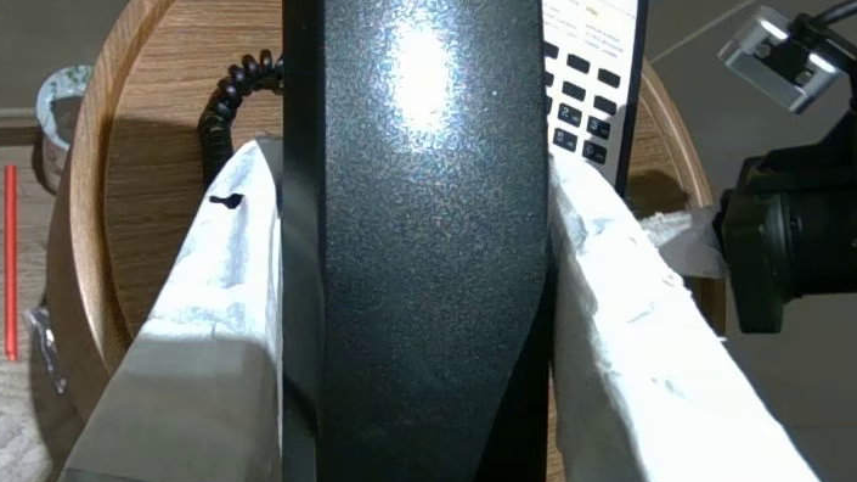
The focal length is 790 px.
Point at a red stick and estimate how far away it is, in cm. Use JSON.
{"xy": [11, 172], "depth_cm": 94.8}
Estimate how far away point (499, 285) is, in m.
0.09
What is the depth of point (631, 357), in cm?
7.4
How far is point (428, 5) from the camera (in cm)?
9.5
